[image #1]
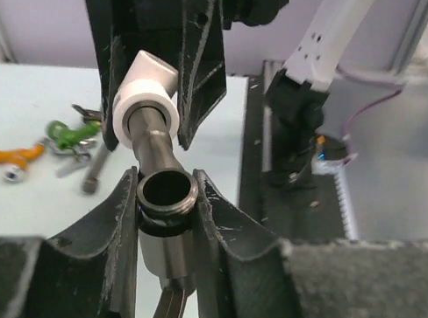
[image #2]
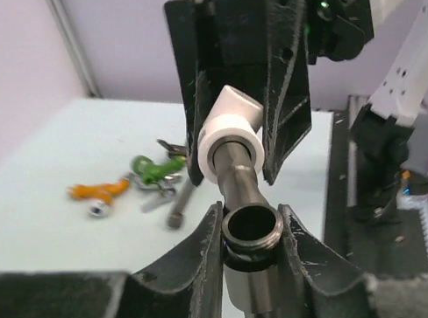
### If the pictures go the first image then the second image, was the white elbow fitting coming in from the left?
yes

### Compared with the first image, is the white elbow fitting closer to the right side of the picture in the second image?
yes

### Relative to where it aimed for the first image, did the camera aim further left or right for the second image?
left

